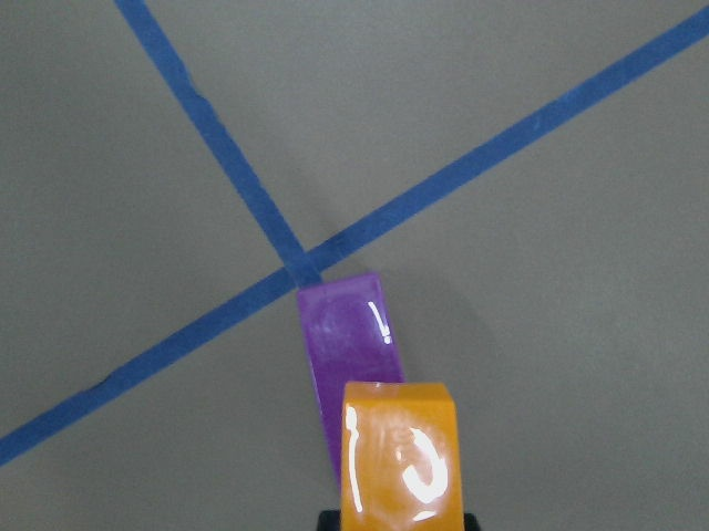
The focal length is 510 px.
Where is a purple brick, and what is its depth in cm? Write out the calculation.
Location: (346, 339)
Endpoints: (314, 385), (401, 367)
Apparent size = √((401 − 314)² + (385 − 367)²) = 89 px
Real size ≈ 3.1 cm
Depth = focal length × real size / apparent size = 510 × 3.1 / 89 = 17.8 cm
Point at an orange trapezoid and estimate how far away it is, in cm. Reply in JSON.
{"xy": [400, 459], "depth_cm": 13.3}
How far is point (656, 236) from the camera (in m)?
0.20
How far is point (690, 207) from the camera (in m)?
0.20
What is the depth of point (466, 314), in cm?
20.5
